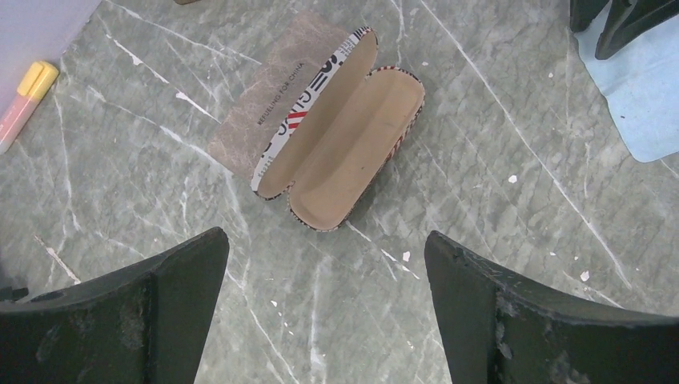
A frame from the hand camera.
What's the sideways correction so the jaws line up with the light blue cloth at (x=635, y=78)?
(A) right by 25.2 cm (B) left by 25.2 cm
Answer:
(A) right by 25.2 cm
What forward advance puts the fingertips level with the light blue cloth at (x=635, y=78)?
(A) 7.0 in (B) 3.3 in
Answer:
(A) 7.0 in
